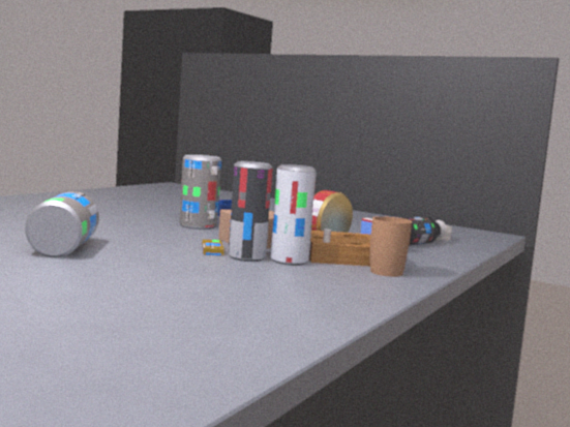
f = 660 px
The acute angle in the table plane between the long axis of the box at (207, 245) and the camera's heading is 10°.
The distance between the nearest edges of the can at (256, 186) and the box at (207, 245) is 0.006 m.
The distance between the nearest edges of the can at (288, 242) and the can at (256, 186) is 0.007 m.
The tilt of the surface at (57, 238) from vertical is 0°.
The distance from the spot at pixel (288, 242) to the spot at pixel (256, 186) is 0.087 m.
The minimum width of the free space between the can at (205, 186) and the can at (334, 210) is 0.159 m.
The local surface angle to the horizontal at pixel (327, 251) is 90°.
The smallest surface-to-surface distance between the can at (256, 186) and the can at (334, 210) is 0.130 m.
